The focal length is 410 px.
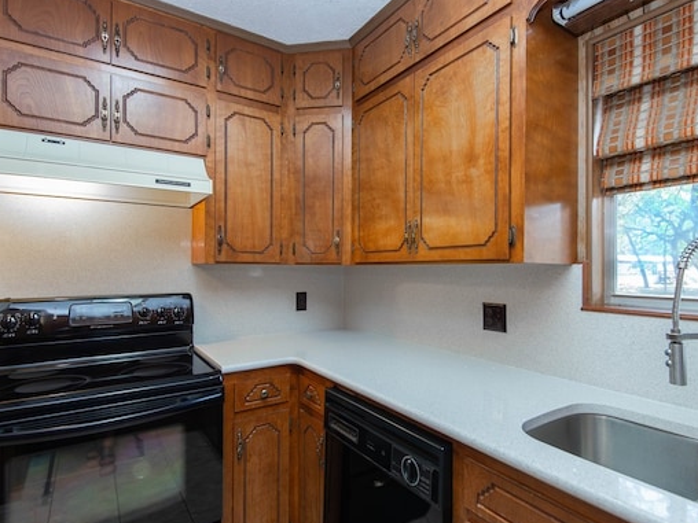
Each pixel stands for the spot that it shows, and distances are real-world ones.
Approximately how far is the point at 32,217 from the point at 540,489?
216cm

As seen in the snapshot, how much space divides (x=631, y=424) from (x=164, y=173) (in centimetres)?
185

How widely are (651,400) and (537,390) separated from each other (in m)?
0.32

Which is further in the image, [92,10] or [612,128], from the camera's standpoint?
[92,10]

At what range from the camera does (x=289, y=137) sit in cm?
217

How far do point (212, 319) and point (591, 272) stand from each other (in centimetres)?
182

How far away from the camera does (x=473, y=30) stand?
142 centimetres

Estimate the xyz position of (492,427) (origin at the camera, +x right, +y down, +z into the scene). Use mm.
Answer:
(367, 423, 1013)

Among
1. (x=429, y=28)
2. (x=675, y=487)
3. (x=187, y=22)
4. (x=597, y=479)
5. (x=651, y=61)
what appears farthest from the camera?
(x=187, y=22)

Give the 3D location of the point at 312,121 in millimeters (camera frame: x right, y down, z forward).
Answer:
(-182, -726, 2143)

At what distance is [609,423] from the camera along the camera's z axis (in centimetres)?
113

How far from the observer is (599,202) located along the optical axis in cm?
138

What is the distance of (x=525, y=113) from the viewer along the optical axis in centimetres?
124

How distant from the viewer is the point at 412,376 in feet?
4.86

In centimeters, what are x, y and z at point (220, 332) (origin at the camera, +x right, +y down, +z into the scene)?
(-69, 39, 227)

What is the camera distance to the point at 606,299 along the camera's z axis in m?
1.37

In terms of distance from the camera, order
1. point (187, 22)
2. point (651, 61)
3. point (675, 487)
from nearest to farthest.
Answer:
point (675, 487)
point (651, 61)
point (187, 22)

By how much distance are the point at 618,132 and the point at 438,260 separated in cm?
74

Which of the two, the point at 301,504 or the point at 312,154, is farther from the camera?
the point at 312,154

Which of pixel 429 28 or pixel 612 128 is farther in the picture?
pixel 429 28

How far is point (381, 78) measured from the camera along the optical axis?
188 cm

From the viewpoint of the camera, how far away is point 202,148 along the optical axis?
196 centimetres

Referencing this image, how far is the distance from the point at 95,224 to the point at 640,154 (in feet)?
7.34
